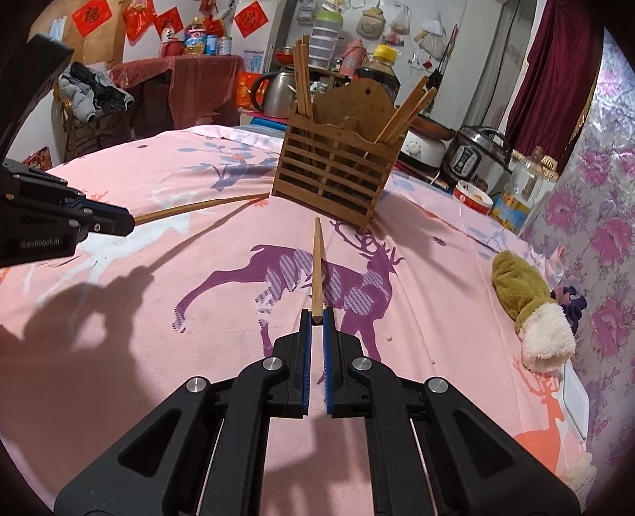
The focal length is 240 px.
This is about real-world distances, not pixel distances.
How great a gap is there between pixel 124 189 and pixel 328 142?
0.929 ft

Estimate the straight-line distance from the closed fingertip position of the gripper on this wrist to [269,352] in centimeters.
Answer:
5.0

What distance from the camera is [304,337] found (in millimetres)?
97

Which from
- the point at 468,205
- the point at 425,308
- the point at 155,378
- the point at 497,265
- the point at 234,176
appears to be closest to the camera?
the point at 155,378

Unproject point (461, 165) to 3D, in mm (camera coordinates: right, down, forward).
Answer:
(516, -319, 728)

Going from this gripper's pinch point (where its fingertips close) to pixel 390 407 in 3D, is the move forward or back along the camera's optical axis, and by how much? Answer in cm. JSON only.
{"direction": "back", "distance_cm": 7.1}

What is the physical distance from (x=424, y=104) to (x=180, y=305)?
289mm

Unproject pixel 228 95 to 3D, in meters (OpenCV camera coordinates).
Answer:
(-0.776, -1.368, 1.682)

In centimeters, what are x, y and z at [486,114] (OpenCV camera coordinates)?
(148.3, -122.8, 150.4)

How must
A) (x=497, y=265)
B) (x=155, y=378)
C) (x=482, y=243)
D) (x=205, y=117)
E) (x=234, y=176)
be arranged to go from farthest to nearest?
(x=205, y=117) → (x=482, y=243) → (x=234, y=176) → (x=497, y=265) → (x=155, y=378)

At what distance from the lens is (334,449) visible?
109 mm

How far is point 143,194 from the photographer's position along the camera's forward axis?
0.813 feet

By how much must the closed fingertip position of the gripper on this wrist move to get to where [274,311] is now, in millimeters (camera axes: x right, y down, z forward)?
(-34, 7, 51)

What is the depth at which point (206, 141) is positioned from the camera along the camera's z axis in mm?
475

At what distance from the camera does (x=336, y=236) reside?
0.29 metres

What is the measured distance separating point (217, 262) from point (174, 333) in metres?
0.08

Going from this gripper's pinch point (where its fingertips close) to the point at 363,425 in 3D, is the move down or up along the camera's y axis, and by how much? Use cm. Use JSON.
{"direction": "down", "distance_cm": 7.2}

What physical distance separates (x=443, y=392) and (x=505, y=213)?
700mm

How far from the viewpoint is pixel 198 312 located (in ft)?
0.52

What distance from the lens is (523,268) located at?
267 millimetres

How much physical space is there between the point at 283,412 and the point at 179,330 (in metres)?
0.11

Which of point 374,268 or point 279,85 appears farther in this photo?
point 279,85

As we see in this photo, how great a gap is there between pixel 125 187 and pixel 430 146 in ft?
2.86

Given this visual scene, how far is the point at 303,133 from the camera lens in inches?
11.25

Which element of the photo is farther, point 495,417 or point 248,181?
point 248,181

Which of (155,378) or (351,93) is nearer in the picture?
(155,378)

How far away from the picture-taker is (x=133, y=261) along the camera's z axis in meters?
0.17
